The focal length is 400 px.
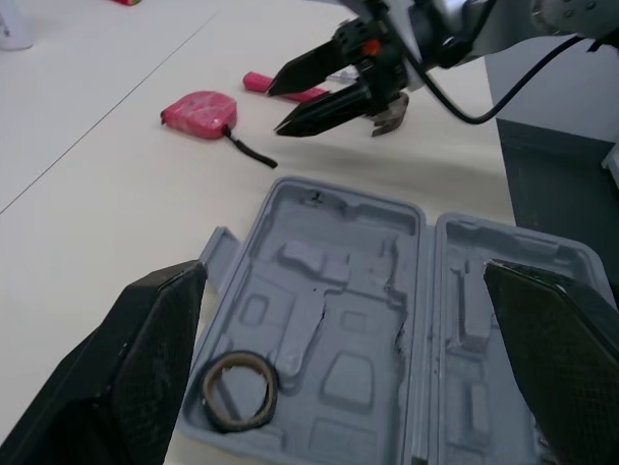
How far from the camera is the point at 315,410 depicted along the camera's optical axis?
215mm

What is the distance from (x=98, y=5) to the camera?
57.8 cm

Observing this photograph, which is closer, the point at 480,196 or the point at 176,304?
the point at 176,304

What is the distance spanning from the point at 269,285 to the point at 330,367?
0.218ft

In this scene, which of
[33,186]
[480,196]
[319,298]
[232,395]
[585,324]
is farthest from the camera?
[480,196]

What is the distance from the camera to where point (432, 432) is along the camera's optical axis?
19.5cm

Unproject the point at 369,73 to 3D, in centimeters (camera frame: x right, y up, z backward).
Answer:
(4.5, 11.9, -30.2)

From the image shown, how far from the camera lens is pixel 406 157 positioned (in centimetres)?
38.9

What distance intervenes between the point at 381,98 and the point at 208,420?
9.89 inches

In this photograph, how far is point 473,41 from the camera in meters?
0.29

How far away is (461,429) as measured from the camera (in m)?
0.21

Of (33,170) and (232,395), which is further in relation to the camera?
(33,170)

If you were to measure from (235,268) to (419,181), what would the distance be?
198 mm

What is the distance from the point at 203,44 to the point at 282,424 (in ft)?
1.59

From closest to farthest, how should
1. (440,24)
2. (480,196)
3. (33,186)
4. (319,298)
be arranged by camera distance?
(319,298) < (440,24) < (33,186) < (480,196)

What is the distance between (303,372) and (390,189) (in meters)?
0.19

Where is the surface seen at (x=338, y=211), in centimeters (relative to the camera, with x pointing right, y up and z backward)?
(2.3, 1.6, -31.6)

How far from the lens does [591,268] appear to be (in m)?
0.28

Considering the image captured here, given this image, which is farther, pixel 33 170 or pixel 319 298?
pixel 33 170

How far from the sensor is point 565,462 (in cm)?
7.0

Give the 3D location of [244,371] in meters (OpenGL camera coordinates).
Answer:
(-0.035, -0.076, -0.219)

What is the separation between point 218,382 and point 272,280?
0.07 metres

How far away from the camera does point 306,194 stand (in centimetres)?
31.7
